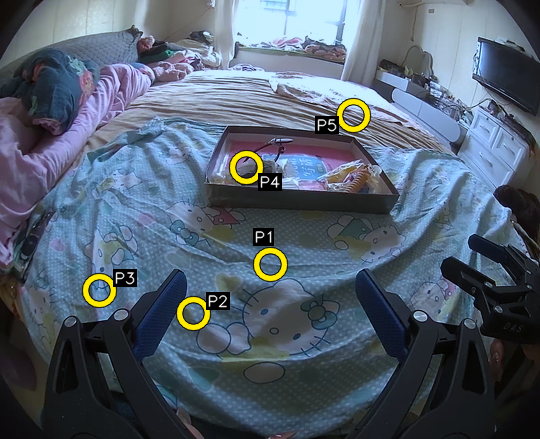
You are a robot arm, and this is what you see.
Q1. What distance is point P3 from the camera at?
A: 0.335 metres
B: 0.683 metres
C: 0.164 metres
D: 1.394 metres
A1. C

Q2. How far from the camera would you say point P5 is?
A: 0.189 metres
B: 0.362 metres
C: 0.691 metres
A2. C

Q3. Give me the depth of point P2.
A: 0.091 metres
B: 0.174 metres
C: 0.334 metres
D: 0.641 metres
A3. B

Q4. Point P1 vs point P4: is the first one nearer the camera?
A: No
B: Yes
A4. B

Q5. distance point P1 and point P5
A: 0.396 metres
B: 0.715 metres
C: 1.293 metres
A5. B

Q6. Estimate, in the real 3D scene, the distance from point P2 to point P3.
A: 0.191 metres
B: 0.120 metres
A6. B

